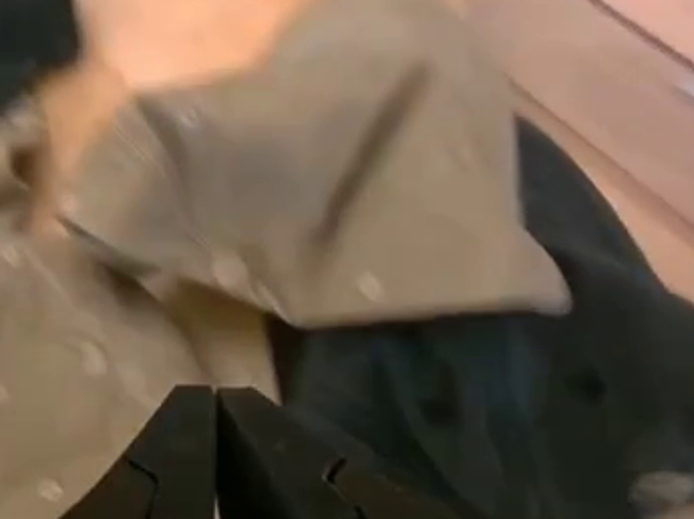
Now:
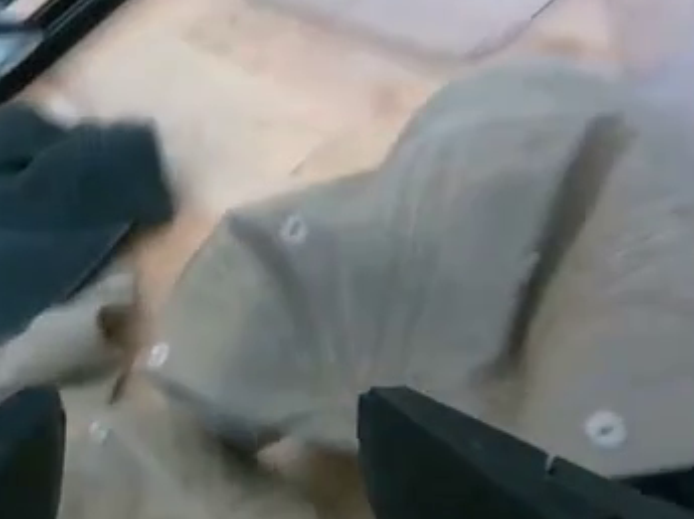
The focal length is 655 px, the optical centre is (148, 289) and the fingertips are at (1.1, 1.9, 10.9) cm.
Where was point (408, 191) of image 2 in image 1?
[277, 97]
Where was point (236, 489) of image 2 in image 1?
[119, 309]
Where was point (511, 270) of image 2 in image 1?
[339, 165]
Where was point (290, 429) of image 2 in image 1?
[165, 267]
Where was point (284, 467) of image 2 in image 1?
[158, 293]
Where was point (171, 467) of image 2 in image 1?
[70, 291]
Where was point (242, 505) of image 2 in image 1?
[123, 321]
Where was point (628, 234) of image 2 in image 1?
[419, 155]
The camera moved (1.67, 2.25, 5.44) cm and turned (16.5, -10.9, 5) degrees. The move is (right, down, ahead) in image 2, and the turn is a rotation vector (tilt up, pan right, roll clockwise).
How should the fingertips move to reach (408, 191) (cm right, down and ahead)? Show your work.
Match in image 1: (277, 97)
Lens distortion: small
Without the rotation = (277, 97) rotated by (-16.5, 10.9, -5) degrees = (395, 270)
Disparity in y = 270 - 191 = 79 px
Pixels from centre = 270 - 289 = -19 px
Depth = (focal length * move down - pixels from centre * move ahead) / disparity = (655 * 2.25 - (-19) * 5.44) / 79 = (1473.75 - (-103.36)) / 79 = 1577.11 / 79 = 20.0 cm
Right of the camera = (x - centre x) * depth / focal length = (408 - 148) * 20.0 / 655 = 7.9 cm
Down from the camera = (y - centre y) * depth / focal length = (191 - 289) * 20.0 / 655 = -3.0 cm
Offset = (right, down, depth) - fingertips = (7.9, -3.0, 20.0) - (1.1, 1.9, 10.9) = (6.8, -4.9, 9.1) cm
Between the fingers? no
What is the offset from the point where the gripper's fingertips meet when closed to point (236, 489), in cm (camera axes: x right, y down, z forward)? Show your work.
Match in image 1: (119, 309)
Lens distortion: small
Without the rotation = (119, 309) rotated by (-16.5, 10.9, -5) degrees = (258, 504)
Disparity in x = 258 - 236 = 22 px
Pixels from centre = 258 - 148 = 110 px
Depth = (focal length * move right - pixels from centre * move ahead) / disparity = (655 * 1.67 - 110 * 5.44) / 22 = (1093.85 - 598.4) / 22 = 495.45 / 22 = 22.5 cm
Right of the camera = (x - centre x) * depth / focal length = (236 - 148) * 22.5 / 655 = 3.0 cm
Down from the camera = (y - centre y) * depth / focal length = (489 - 289) * 22.5 / 655 = 6.9 cm
Offset = (right, down, depth) - fingertips = (3.0, 6.9, 22.5) - (1.1, 1.9, 10.9) = (1.9, 5.0, 11.6) cm
Between the fingers? no
